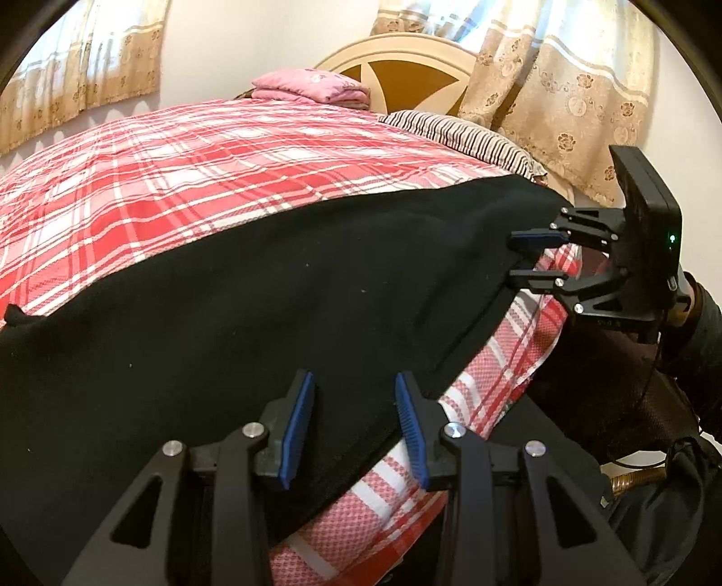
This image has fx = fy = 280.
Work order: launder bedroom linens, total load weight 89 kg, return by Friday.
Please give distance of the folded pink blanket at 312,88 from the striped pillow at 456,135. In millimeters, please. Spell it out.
six hundred eighty-two millimetres
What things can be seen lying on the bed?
black cloth, plaid bedspread, striped pillow, folded pink bedding
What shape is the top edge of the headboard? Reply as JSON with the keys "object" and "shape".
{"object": "headboard", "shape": "arched"}
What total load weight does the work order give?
89 kg
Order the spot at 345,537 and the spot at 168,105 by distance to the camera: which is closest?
the spot at 345,537
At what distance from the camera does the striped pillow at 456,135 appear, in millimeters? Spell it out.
seven hundred thirty-four millimetres
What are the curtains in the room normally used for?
covering windows and blocking light
